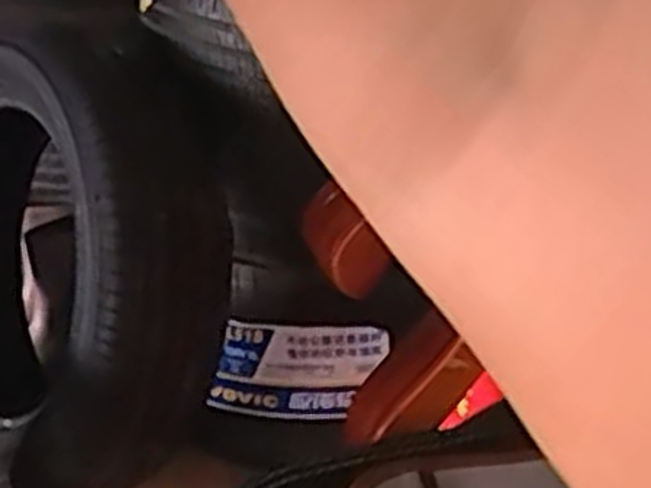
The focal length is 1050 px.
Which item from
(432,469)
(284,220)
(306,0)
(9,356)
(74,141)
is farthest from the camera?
(9,356)

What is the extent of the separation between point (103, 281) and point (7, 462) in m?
0.328

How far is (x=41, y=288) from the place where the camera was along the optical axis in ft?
5.397

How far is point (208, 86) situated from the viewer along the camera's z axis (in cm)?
126.8

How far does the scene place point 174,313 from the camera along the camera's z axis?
1191 millimetres

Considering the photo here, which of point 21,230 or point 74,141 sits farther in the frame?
point 21,230

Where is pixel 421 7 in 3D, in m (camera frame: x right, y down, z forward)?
(0.013, -0.031, 0.138)

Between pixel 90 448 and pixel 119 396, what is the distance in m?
0.066

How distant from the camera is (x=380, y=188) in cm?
16.3

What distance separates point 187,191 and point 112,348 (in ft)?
0.619

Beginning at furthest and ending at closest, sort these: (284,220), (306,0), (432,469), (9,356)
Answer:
(9,356)
(284,220)
(432,469)
(306,0)

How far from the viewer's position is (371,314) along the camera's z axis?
1.296m

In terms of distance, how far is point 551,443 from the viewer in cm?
17.1

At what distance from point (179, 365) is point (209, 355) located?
0.038 metres

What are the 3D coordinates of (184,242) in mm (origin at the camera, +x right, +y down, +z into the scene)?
(-157, -2, 1161)

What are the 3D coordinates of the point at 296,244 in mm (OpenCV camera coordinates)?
(-35, 0, 1272)

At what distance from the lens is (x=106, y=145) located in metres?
1.110

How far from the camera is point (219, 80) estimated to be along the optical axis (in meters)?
1.255

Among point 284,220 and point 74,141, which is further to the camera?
point 284,220

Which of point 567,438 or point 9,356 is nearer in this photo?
point 567,438

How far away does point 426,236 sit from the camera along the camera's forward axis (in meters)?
0.162

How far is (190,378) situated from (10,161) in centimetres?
56.6

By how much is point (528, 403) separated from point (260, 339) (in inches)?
47.27
